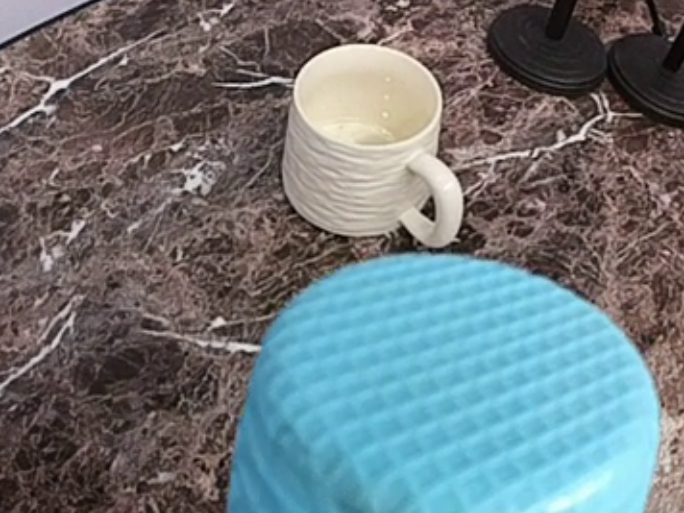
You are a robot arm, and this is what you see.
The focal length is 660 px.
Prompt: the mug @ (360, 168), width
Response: 4 in

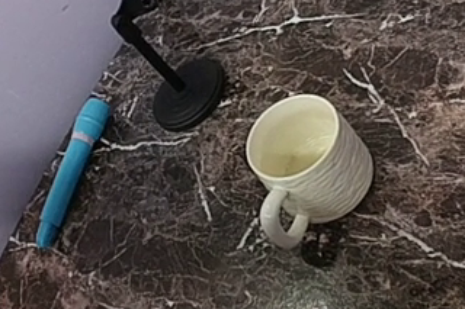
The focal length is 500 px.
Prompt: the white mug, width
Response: 4 in

